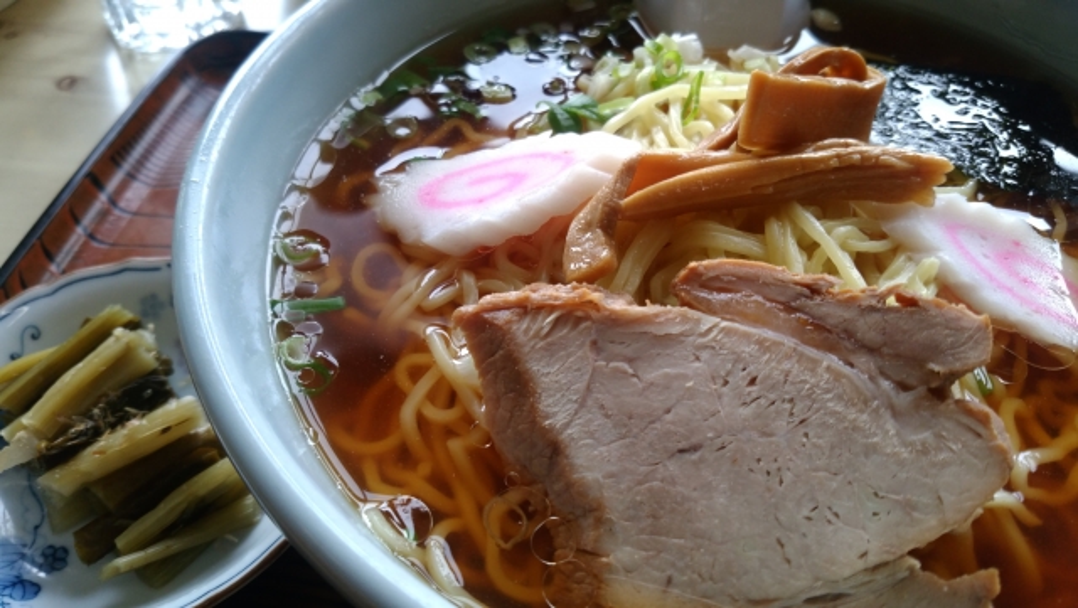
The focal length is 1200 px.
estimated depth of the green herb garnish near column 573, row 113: 26.0 centimetres
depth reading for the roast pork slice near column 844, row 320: 19.4 centimetres
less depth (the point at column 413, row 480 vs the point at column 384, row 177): The point at column 413, row 480
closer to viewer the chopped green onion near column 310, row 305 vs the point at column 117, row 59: The chopped green onion near column 310, row 305
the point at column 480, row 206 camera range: 23.3 centimetres
